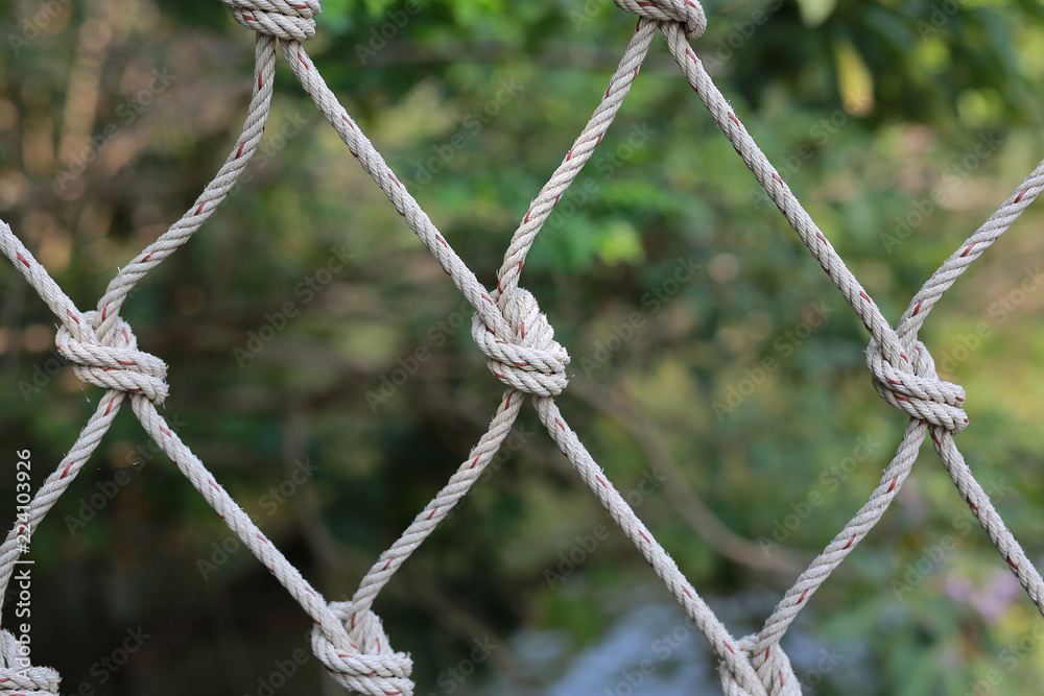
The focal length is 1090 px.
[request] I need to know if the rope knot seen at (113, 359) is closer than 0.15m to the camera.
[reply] no
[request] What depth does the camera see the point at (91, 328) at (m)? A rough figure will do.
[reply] ~0.37m
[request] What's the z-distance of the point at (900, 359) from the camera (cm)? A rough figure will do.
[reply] ~37cm
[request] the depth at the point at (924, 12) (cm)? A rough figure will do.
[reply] ~55cm
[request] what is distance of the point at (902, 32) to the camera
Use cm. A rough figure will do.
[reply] ~54cm
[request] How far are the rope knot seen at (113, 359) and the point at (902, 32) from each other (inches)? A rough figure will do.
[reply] ~16in
